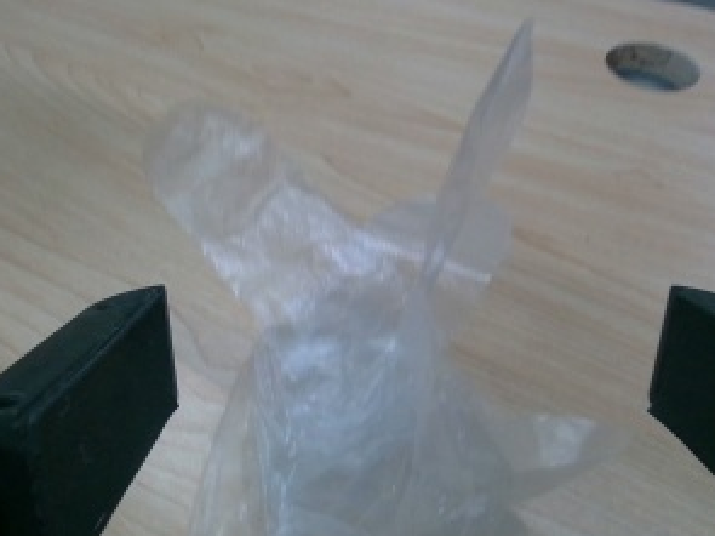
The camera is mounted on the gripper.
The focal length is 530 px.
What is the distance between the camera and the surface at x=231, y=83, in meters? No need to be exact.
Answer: ~0.29m
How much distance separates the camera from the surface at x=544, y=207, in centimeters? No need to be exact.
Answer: ~23cm
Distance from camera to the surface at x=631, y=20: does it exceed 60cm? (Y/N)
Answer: N
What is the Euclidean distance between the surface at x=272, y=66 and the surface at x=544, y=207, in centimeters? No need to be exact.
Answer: ~18cm
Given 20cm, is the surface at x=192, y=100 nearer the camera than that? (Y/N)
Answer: N
